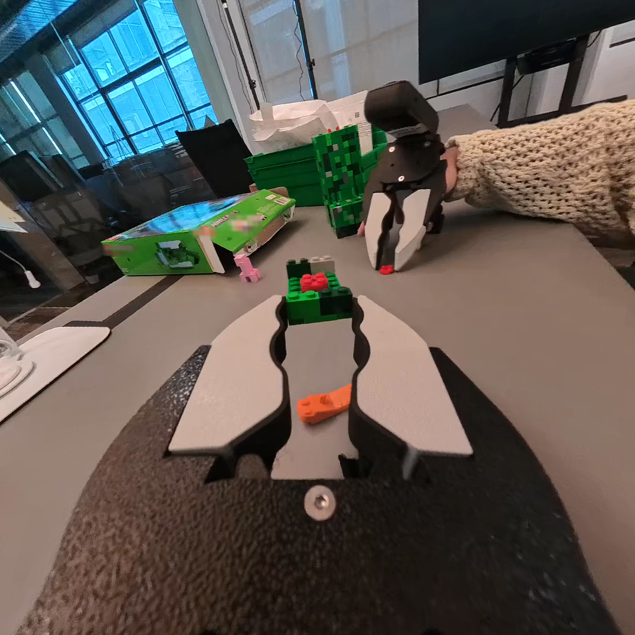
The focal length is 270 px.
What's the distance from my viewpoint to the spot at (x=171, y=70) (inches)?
Approx. 146 inches
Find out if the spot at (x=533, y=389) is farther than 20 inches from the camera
No
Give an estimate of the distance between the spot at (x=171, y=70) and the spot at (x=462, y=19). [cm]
Approx. 381 centimeters
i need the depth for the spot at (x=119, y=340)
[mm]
Approx. 350 millimeters
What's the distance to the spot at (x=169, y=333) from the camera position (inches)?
Approx. 13 inches
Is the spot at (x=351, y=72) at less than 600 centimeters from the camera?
Yes
